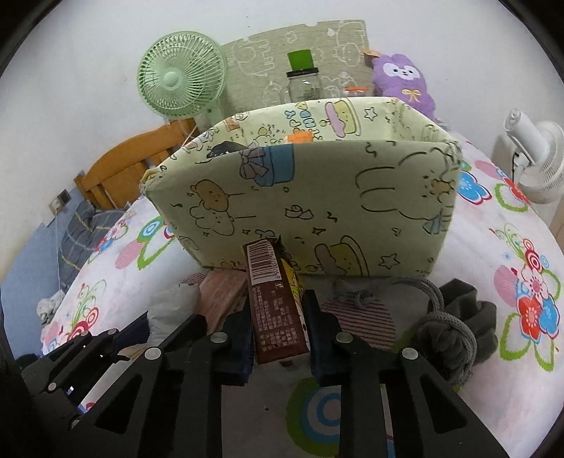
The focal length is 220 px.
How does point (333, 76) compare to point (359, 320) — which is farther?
point (333, 76)

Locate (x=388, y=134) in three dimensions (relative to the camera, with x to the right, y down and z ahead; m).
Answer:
(0.113, -0.112, 0.187)

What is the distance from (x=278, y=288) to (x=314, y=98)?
436mm

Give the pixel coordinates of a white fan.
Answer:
(535, 155)

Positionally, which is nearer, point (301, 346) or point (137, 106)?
point (301, 346)

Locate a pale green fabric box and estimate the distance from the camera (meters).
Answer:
(317, 204), 0.107 meters

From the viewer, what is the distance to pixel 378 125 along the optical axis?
0.605 ft

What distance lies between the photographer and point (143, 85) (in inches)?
12.47

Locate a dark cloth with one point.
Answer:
(472, 310)

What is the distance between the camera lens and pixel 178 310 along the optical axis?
130 mm

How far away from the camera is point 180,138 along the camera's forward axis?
59.7cm

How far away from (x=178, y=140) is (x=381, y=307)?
28.67 inches

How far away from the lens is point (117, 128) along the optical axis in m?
0.609

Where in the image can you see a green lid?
(301,60)

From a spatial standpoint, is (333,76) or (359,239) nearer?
(359,239)

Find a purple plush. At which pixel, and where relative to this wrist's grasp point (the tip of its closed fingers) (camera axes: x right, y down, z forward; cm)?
(403,81), offset (26.6, -38.4, 18.9)

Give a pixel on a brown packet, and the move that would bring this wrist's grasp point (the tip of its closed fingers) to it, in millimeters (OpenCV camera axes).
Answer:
(273,310), offset (-4, -8, -41)

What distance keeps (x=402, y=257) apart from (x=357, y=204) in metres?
0.047

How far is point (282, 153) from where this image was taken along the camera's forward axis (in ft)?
0.295

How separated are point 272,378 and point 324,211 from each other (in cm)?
10.1

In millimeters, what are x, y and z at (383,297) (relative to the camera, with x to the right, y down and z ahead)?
(69, 37, 131)

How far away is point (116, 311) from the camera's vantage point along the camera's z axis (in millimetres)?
177

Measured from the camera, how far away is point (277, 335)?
7.9 cm
